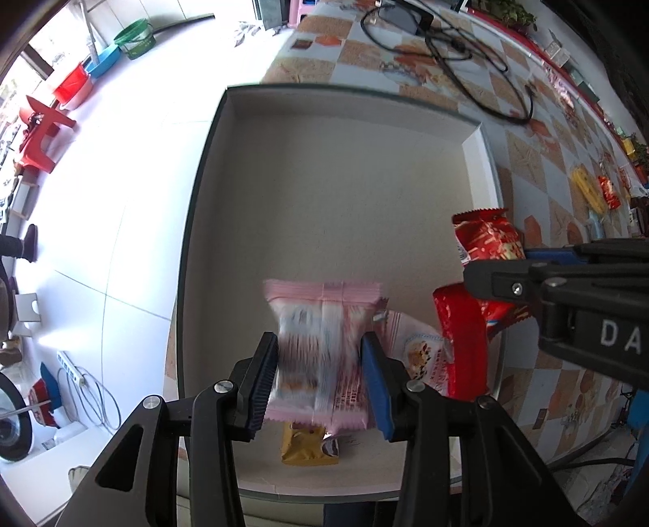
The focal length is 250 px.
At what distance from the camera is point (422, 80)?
178mm

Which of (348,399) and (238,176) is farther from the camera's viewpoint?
(238,176)

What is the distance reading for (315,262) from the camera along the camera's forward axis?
0.514ft

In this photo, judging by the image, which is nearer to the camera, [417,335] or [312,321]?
[312,321]

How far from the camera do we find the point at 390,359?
0.293ft

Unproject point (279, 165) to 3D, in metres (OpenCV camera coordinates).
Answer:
(-0.028, -0.077, 0.161)

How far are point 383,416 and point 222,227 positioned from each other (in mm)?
143

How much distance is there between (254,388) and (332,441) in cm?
9.5

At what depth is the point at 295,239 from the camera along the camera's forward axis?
0.157 meters

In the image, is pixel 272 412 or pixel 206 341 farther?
pixel 206 341

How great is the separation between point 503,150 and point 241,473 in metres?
0.361

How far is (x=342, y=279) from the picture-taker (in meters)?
0.157

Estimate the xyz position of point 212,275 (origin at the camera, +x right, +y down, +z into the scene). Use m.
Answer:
(-0.069, 0.000, 0.151)

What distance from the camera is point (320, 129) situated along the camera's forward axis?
165mm

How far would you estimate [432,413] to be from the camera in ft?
0.195

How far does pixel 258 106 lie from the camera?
0.503 ft

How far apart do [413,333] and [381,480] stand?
4.46 inches
